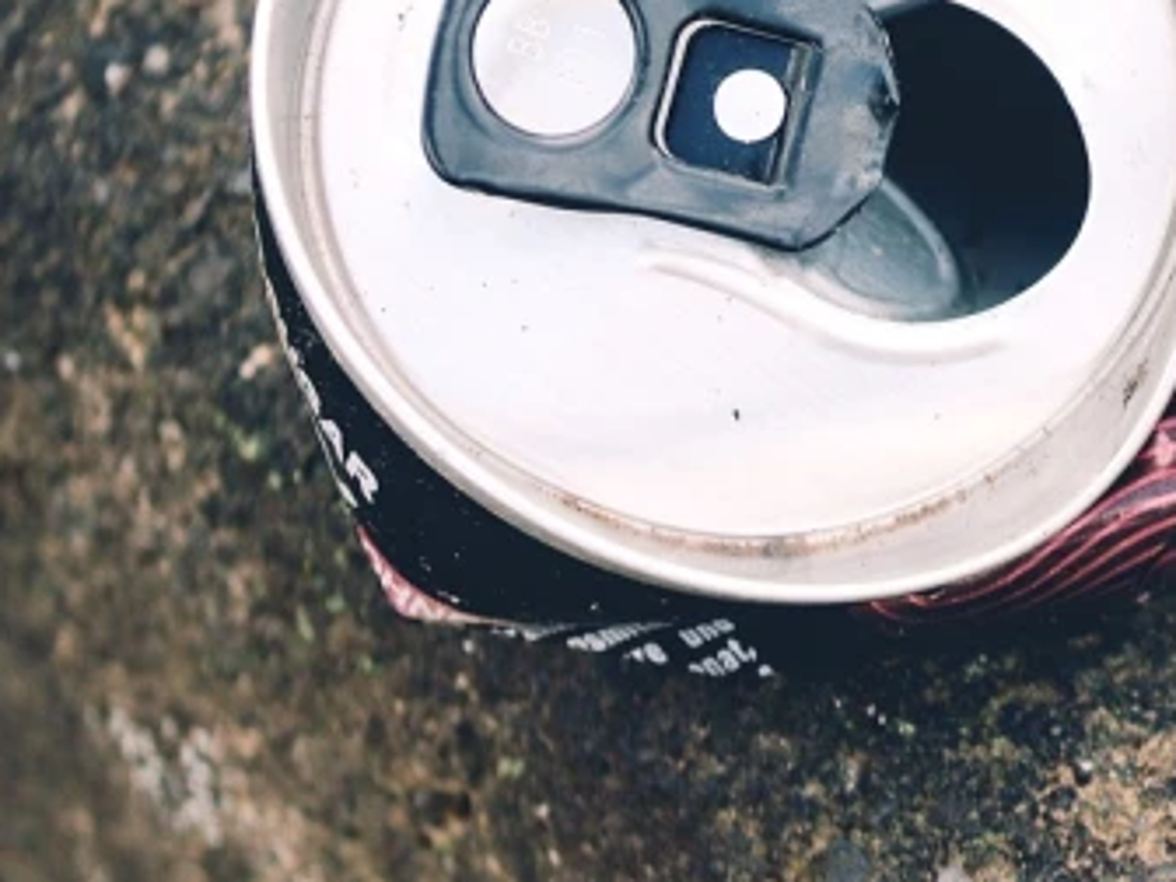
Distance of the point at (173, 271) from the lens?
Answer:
about 238 mm
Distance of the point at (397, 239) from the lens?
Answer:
about 166 mm
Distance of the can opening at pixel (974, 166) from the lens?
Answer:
about 182 mm
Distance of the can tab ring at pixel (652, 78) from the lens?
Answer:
about 160 mm
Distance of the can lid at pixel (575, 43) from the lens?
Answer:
about 165 mm
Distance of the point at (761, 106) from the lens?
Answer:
about 162 mm
